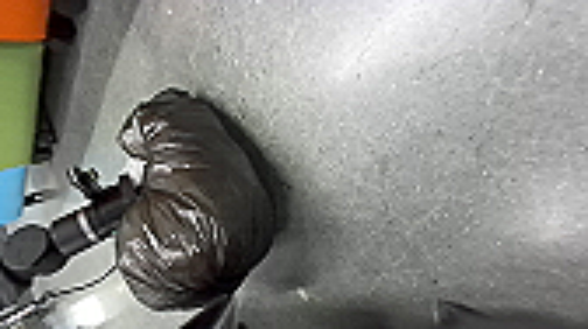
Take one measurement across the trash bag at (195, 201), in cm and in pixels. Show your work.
Physical span ≈ 14.5 cm
Edge pixels: (138, 201), (267, 201)
Apparent span = 267 - 138 = 129 px
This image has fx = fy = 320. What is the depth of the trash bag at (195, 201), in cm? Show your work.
Depth = focal length * physical span / apparent span = 320 * 14.5 / 129 = 36.0 cm
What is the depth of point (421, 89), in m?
0.305
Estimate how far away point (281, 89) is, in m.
0.413
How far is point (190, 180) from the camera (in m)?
0.351
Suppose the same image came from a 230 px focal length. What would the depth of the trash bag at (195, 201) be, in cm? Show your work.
Depth = focal length * physical span / apparent span = 230 * 14.5 / 129 = 25.9 cm
